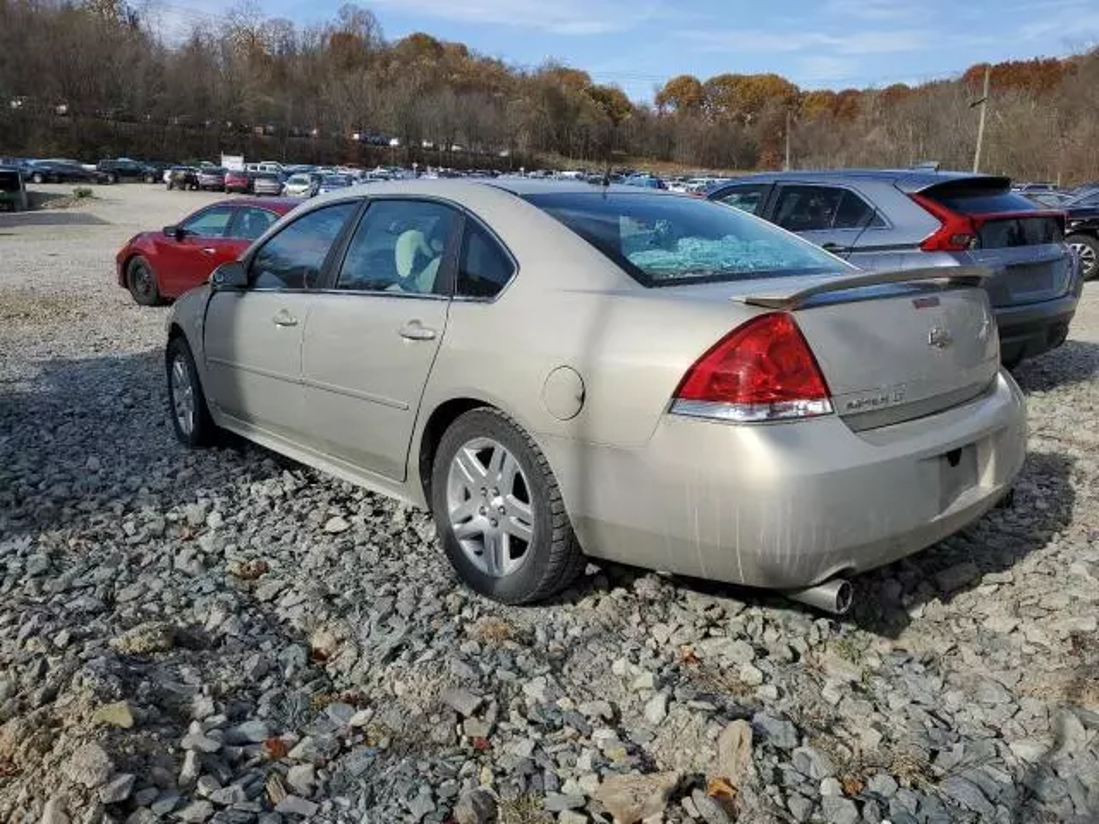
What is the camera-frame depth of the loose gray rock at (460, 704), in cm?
287.9
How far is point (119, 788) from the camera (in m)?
2.38
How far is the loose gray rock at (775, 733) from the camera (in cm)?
273.2
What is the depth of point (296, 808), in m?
2.43
